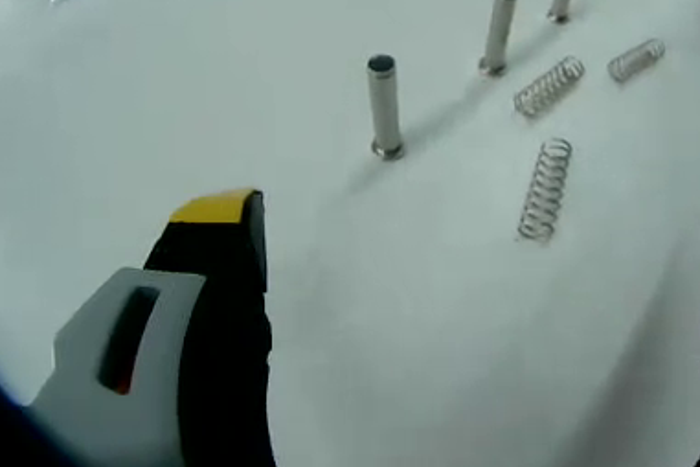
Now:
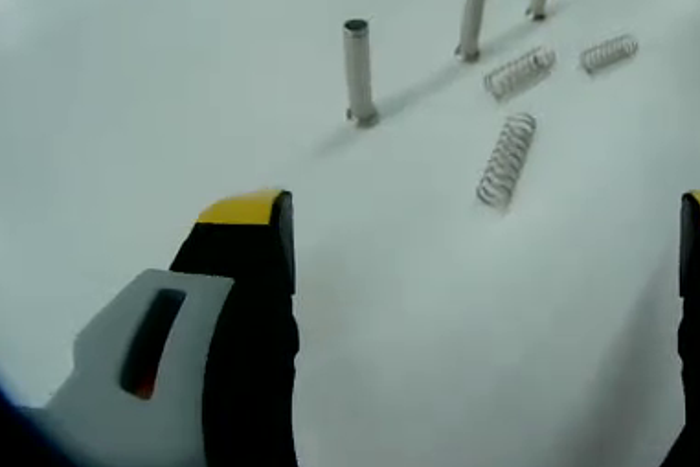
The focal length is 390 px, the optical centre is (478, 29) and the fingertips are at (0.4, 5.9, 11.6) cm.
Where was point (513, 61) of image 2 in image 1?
[542, 75]
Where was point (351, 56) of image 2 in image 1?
[377, 94]
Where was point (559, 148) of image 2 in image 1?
[592, 168]
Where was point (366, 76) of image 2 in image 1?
[393, 112]
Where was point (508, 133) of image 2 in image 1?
[545, 162]
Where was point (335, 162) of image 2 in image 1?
[365, 200]
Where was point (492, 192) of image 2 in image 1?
[533, 228]
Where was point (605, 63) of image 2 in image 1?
[633, 71]
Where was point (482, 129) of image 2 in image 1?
[515, 154]
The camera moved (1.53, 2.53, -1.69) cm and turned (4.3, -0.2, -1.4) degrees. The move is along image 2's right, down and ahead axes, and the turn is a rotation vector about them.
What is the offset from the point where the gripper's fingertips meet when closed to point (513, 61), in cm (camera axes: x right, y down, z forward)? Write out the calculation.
Same point in image 1: (542, 75)
Lens distortion: small
Corrected for the turn = (542, 75) rotated by (-4.3, 0.2, 1.4) degrees = (543, 107)
Parallax in y = 107 - 61 = 46 px
Pixels from centre = 107 - 29 = 78 px
Depth = (focal length × move down - pixels from centre × move ahead) / parallax = (390 × 2.53 - 78 × (-1.69)) / 46 = (986.7 - (-131.82)) / 46 = 1118.52 / 46 = 24.3 cm
Right of the camera = (x - centre x) × depth / focal length = (513 - 478) × 24.3 / 390 = 2.2 cm
Down from the camera = (y - centre y) × depth / focal length = (61 - 29) × 24.3 / 390 = 2.0 cm
Offset = (right, down, depth) - fingertips = (2.2, 2.0, 24.3) - (0.4, 5.9, 11.6) = (1.8, -3.9, 12.7) cm
Between the fingers? no
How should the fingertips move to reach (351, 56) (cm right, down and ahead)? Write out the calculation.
Same point in image 1: (377, 94)
Lens distortion: small
Corrected for the turn = (377, 94) rotated by (-4.3, 0.2, 1.4) degrees = (375, 122)
Parallax in y = 122 - 56 = 66 px
Pixels from centre = 122 - 29 = 93 px
Depth = (focal length × move down - pixels from centre × move ahead) / parallax = (390 × 2.53 - 93 × (-1.69)) / 66 = (986.7 - (-157.17)) / 66 = 1143.87 / 66 = 17.3 cm
Right of the camera ≈ -5.8 cm
Down from the camera ≈ 1.2 cm
Offset = (right, down, depth) - fingertips = (-5.8, 1.2, 17.3) - (0.4, 5.9, 11.6) = (-6.2, -4.7, 5.7) cm
Between the fingers? no
